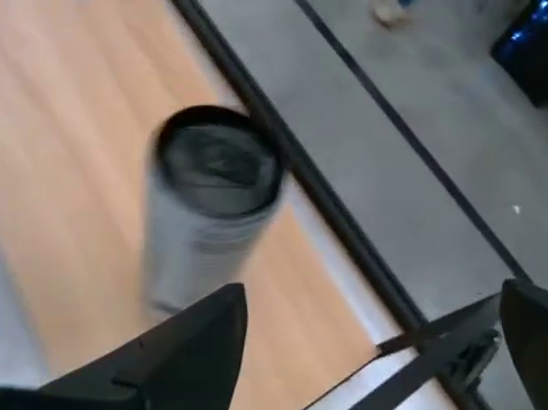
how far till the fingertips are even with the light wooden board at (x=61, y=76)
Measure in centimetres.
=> 26 centimetres.
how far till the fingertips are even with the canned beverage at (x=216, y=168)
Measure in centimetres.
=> 7 centimetres.
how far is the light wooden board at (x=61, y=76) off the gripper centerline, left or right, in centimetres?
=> Left 22 centimetres.
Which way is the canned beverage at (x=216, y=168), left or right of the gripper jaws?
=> Left.
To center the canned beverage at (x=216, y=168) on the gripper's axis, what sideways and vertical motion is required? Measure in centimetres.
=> Left 6 centimetres; up 2 centimetres.
